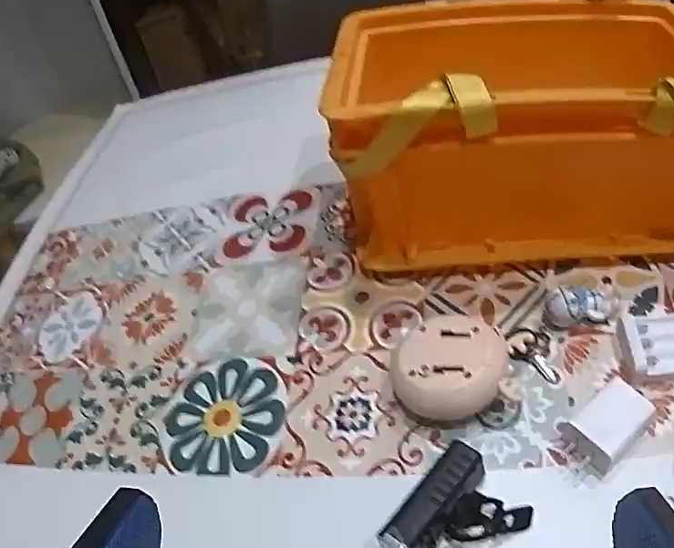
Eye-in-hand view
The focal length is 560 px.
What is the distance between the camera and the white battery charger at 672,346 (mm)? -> Roughly 321 millimetres.
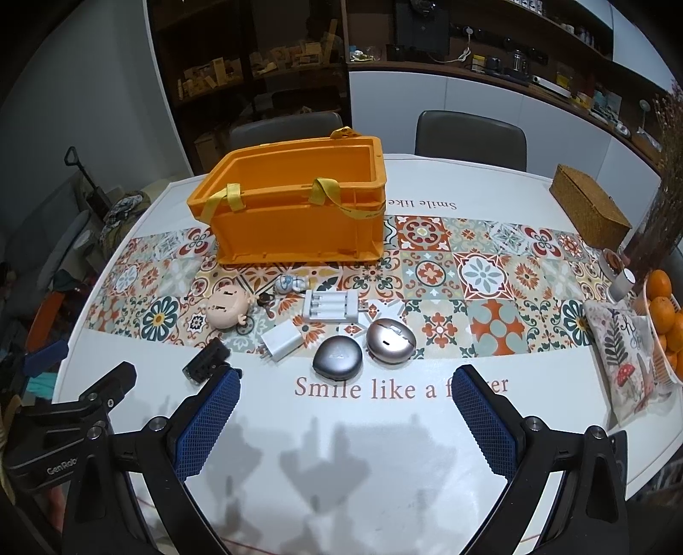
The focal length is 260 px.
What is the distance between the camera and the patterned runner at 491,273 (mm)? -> Roughly 394 millimetres.
